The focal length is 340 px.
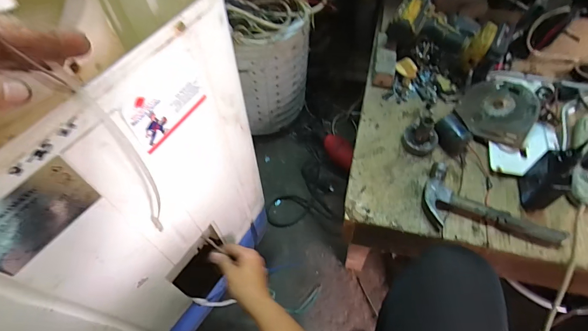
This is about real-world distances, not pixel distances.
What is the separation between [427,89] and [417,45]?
3.74 inches

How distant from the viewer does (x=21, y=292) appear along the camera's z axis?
29.9 cm

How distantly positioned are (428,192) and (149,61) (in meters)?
0.435

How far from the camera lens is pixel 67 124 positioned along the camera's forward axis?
0.834 ft

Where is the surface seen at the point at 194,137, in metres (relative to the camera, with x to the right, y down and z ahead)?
(-0.119, -0.034, 0.401)

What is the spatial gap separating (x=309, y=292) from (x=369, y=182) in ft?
1.203

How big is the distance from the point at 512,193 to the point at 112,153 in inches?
22.64

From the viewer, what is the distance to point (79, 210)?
301mm

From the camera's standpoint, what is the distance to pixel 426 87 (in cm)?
66.2

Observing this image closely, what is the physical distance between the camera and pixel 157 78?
0.308 metres

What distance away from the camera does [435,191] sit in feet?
1.731

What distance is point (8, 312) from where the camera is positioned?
30.1cm

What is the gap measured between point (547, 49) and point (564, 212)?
0.381 m

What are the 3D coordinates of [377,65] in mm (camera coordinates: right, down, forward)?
(165, -199, 671)

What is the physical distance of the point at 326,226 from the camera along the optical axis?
0.875 metres

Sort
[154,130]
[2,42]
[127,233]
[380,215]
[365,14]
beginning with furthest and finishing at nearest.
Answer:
[365,14] > [380,215] > [127,233] > [154,130] > [2,42]

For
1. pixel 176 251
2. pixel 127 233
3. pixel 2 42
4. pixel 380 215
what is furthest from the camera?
pixel 380 215

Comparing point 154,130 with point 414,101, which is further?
point 414,101

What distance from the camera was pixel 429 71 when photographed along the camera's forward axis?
67.8 cm

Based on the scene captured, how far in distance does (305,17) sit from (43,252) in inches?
25.36

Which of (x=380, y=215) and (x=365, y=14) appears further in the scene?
(x=365, y=14)

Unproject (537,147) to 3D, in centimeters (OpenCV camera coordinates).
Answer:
(41.3, -3.1, 57.4)

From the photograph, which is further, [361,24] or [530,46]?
[361,24]
